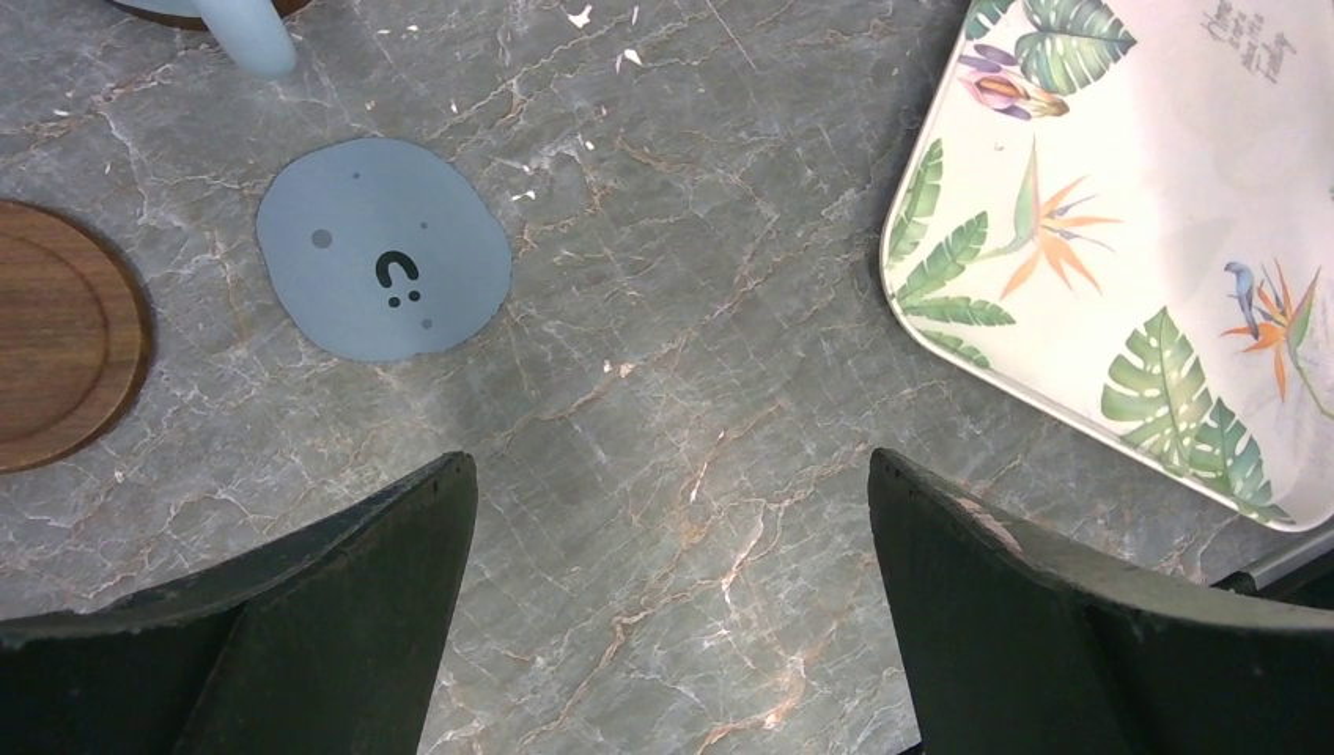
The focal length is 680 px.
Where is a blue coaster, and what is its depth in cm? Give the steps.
Pixel: (381, 236)
Endpoints: (273, 286), (490, 214)
Size in pixels = √((490 - 273)² + (286 - 214)²) = 229 px
Physical size ≈ 8.1 cm
Distance from the camera = focal length · physical size / size in pixels = 680 · 8.1 / 229 = 24.1 cm
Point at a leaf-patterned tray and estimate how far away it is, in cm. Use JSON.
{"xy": [1109, 247], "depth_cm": 33.3}
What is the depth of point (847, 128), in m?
0.30
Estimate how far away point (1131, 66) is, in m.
0.34
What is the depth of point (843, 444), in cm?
30.3
